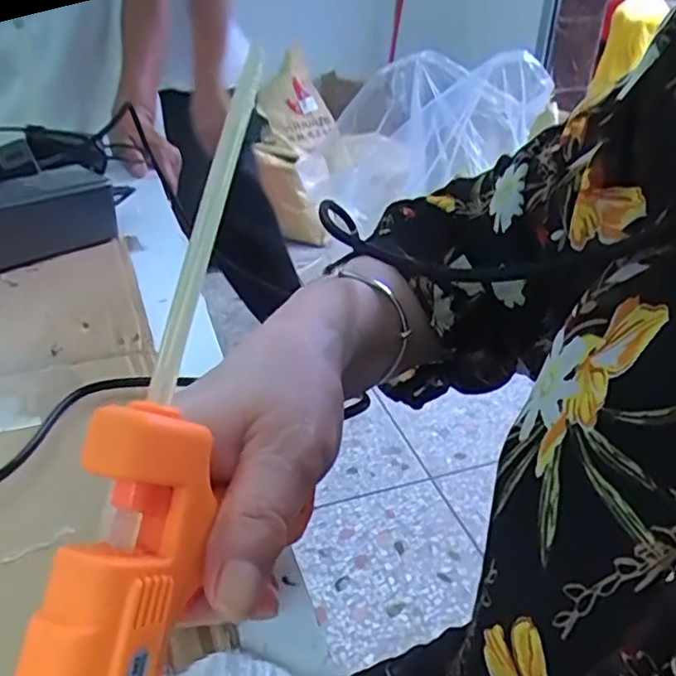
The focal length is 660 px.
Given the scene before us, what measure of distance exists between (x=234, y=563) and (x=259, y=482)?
2.5 cm

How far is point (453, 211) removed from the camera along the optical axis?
1.177 ft

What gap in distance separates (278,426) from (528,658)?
126mm

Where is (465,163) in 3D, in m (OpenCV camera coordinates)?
(0.366, -0.499, 1.883)

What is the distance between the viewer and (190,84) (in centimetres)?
130.7

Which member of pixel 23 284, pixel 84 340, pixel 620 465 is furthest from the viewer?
pixel 23 284

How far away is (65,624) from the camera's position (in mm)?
156

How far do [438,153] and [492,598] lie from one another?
1.732 metres

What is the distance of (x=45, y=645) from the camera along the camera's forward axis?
0.509ft

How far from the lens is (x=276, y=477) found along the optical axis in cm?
20.1

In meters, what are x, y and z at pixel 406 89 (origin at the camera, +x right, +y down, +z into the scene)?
(0.192, -0.701, 1.852)

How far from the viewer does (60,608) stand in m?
0.158

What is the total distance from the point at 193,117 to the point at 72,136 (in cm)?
40.8

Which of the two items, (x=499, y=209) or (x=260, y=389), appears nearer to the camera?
(x=260, y=389)

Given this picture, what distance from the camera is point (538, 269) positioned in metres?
0.310

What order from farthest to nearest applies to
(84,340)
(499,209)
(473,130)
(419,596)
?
(473,130) → (419,596) → (84,340) → (499,209)

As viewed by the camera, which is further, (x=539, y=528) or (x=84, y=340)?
(x=84, y=340)

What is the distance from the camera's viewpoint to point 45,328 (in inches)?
16.39

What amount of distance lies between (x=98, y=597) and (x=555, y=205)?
0.794 ft

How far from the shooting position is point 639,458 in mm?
206

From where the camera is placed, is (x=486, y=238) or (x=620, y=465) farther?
(x=486, y=238)

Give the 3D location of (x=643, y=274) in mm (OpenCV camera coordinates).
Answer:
(102, -21, 220)

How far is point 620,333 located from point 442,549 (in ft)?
3.746
